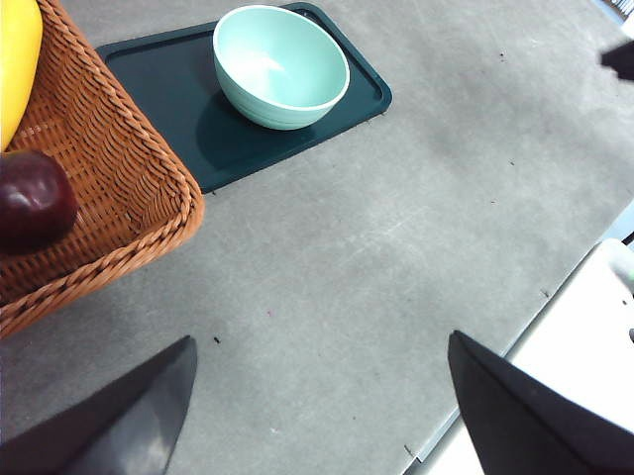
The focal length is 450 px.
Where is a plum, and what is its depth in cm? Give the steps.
Pixel: (32, 201)
Endpoints: (39, 151), (39, 247)
Size in the image = 247 - 151 = 96 px
Physical size ≈ 5.7 cm
Depth = focal length * physical size / size in the image = 450 * 5.7 / 96 = 26.7 cm
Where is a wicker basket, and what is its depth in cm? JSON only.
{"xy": [128, 188], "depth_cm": 32.2}
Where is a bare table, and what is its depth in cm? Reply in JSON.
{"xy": [337, 267], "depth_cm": 38.0}
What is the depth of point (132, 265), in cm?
26.2
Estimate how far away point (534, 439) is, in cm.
8.1
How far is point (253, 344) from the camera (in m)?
0.326
